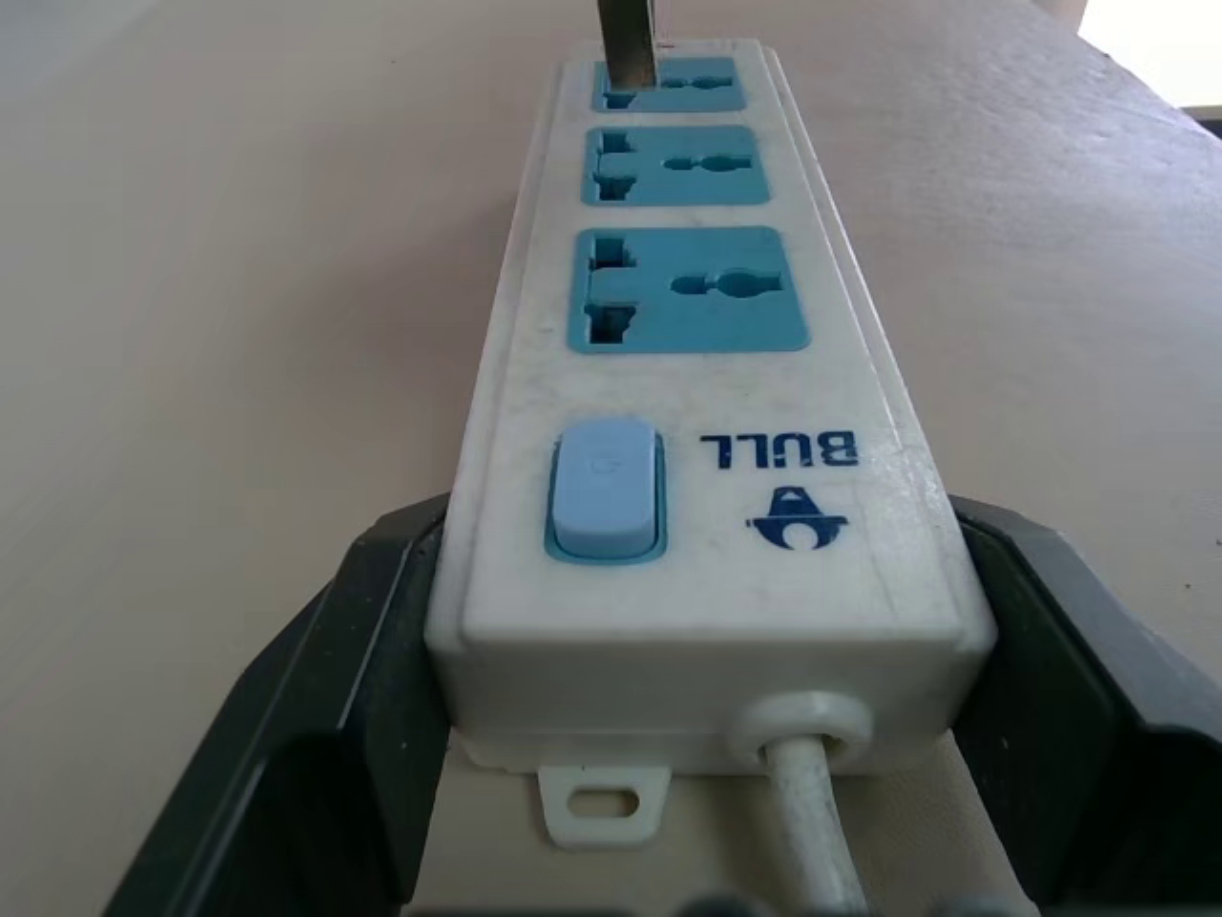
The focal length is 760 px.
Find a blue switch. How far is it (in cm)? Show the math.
Location: (604, 488)
Edges: (554, 489), (657, 489)
Size in the image = 657 - 554 = 103 px
Actual size ~ 1.1 cm
Distance = focal length * actual size / size in the image = 760 * 1.1 / 103 = 8.1 cm
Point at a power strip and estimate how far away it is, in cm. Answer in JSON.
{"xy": [707, 562], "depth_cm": 7.8}
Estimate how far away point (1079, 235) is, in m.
0.184
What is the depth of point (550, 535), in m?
0.081
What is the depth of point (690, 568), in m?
0.078
